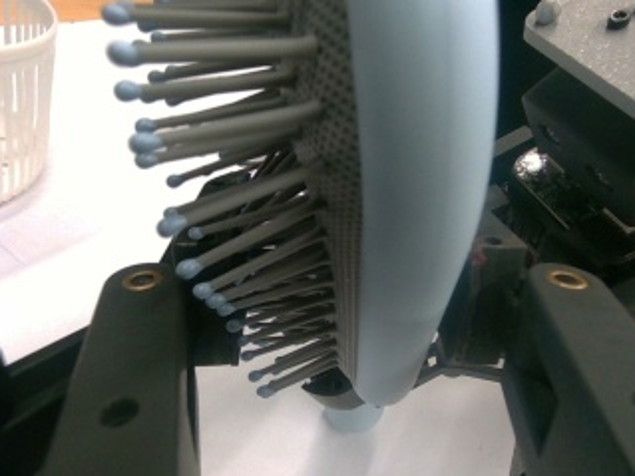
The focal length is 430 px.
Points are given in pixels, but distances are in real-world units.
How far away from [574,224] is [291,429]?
0.518ft

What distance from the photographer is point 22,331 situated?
195mm

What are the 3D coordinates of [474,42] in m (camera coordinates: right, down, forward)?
(0.017, -0.022, 0.048)

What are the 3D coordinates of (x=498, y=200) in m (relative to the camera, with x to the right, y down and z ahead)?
(0.063, -0.013, 0.150)

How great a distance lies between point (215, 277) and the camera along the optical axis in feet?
0.271

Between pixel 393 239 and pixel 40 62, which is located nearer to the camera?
pixel 393 239

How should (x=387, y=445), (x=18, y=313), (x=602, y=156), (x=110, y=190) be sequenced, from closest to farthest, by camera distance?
(x=602, y=156), (x=18, y=313), (x=387, y=445), (x=110, y=190)

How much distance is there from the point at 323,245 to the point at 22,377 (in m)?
0.054

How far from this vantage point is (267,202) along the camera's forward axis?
0.080 m

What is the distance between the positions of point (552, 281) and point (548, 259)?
0.254ft

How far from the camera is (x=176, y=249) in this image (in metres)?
0.085

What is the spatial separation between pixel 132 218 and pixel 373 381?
8.80 inches

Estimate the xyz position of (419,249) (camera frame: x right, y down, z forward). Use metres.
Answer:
(0.015, 0.002, 0.062)

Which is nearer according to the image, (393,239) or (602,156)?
(393,239)

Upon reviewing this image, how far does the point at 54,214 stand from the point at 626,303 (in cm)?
27.2

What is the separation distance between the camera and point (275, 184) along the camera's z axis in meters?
0.071

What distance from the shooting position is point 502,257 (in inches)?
3.36

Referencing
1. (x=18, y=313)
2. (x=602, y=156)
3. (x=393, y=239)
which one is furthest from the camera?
(x=18, y=313)

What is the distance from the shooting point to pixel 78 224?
0.818 ft

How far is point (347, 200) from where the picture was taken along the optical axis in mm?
65

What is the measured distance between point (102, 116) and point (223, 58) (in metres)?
0.311

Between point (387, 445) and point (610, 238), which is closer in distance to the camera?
point (610, 238)

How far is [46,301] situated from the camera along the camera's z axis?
0.686 ft
